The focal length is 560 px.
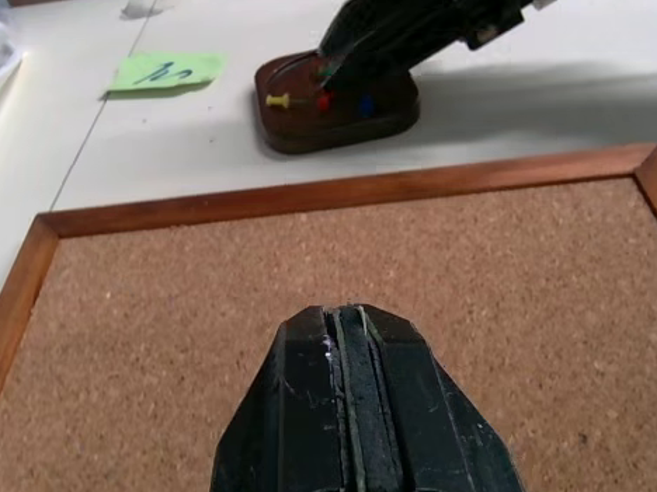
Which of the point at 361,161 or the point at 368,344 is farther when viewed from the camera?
the point at 361,161

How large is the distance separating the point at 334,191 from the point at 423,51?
0.303 ft

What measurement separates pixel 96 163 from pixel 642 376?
294 mm

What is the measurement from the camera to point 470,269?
223 millimetres

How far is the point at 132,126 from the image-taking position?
35.2cm

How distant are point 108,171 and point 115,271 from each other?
0.095 metres

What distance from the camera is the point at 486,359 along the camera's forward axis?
0.194 m

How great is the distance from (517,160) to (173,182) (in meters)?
0.174

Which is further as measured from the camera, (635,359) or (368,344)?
(635,359)

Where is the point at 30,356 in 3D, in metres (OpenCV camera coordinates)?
(-0.123, 0.046, 0.217)

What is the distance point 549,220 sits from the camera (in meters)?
0.237

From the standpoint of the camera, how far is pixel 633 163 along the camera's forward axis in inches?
9.95

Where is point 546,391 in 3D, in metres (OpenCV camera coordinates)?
(0.071, 0.048, 0.183)

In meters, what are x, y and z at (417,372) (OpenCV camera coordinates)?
(0.011, 0.016, 0.071)

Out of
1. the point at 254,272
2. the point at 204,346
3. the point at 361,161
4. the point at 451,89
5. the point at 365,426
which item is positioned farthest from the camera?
the point at 451,89

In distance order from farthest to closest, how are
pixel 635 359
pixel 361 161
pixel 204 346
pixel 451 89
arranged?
pixel 451 89 → pixel 361 161 → pixel 204 346 → pixel 635 359

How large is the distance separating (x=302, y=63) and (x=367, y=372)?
31.1 centimetres

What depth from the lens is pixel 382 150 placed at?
0.295 m

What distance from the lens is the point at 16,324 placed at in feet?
0.754

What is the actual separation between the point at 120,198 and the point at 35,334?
0.313 ft

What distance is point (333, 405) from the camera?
6.6cm

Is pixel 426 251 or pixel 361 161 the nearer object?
pixel 426 251

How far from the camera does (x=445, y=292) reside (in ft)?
0.709
